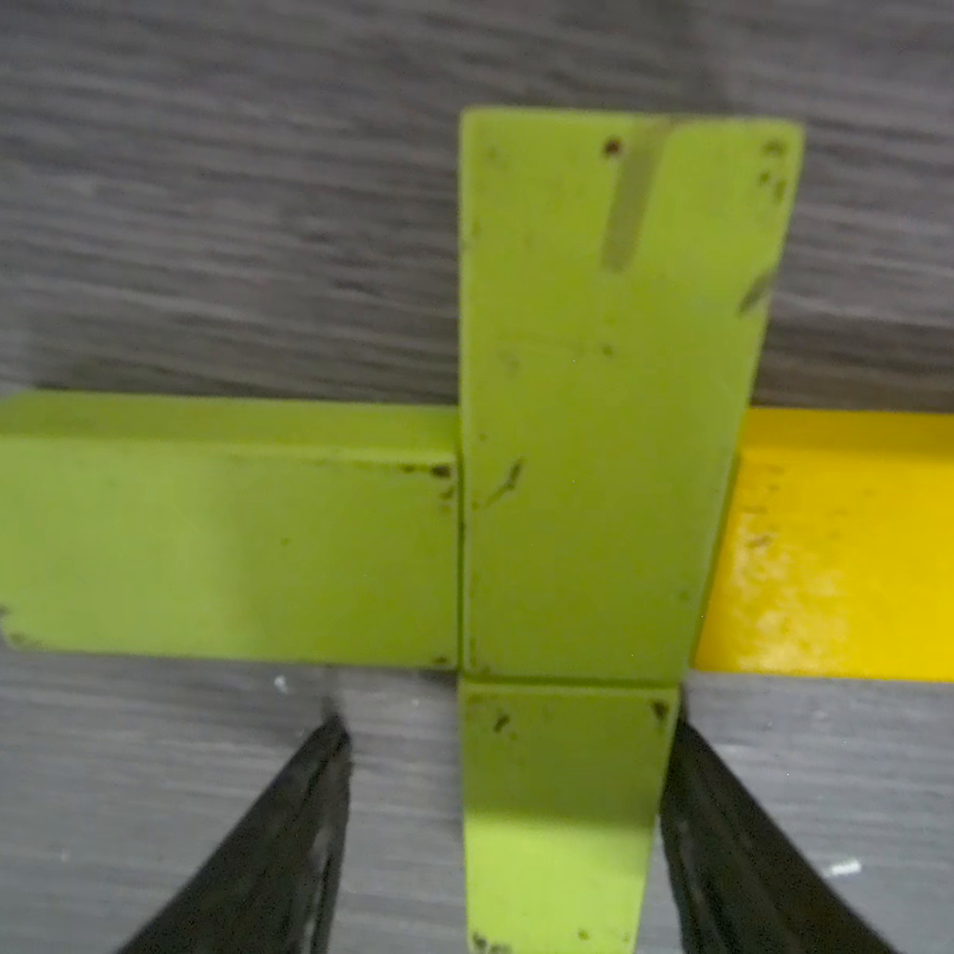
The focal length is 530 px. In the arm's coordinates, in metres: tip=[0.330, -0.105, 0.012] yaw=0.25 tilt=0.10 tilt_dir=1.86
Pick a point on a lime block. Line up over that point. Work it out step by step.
Lime block: at (563, 809)
Spot straight below the gripper: (494, 760)
Offset right in the picture ≈ 0.010 m
Offset up in the picture ≈ 0.009 m (as if seen from straight overhead; perspective puts the point's pixel below the landing spot)
Picture right, in the arm's axes = (cos(yaw), sin(yaw)) = (cos(0.25), sin(0.25)) = (0.969, 0.247)
Picture up, in the arm's axes = (-sin(yaw), cos(yaw)) = (-0.247, 0.969)
Move = offset right × picture right + offset up × picture up = 0.010 × (0.969, 0.247) + 0.009 × (-0.247, 0.969) = (0.007, 0.011) m
Target = tip + move = (0.330, -0.105) + (0.007, 0.011) = (0.337, -0.094) m
Distance to move = √(0.007² + 0.011²) = 0.013 m
Lined up to begin with (within 0.02 m)? 0.013 < 0.02, so yes
